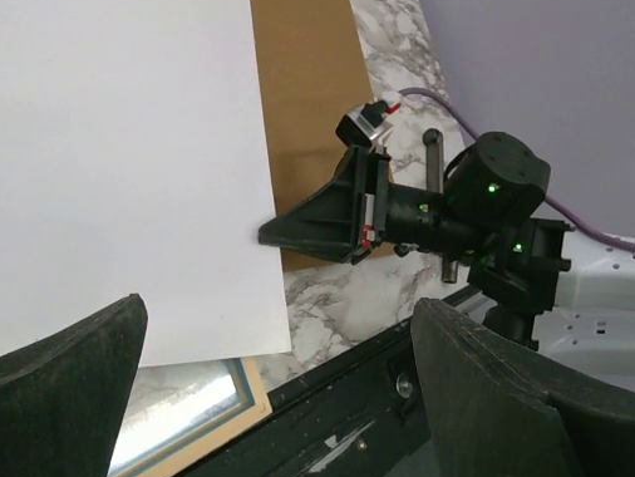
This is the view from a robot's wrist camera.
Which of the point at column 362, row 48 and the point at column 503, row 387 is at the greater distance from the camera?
The point at column 362, row 48
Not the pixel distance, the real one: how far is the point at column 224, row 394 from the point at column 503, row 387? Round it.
38 centimetres
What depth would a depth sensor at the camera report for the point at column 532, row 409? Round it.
7 centimetres
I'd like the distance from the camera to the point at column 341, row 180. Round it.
44 centimetres
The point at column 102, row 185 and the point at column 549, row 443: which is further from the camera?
The point at column 102, row 185
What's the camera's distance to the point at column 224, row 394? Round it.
43 centimetres
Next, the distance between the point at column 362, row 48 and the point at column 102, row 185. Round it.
46 centimetres
